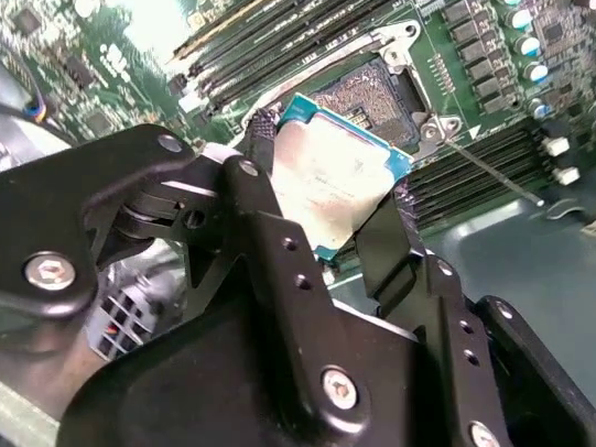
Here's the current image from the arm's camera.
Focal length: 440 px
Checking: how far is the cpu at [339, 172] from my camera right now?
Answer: 14.4 cm
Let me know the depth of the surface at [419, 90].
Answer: 22.0 cm
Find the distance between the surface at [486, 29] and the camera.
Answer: 20.4 cm
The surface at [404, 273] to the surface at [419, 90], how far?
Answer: 12.9 cm
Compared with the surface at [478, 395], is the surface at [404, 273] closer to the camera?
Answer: No
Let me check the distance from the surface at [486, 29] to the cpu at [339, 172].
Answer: 12.3 cm
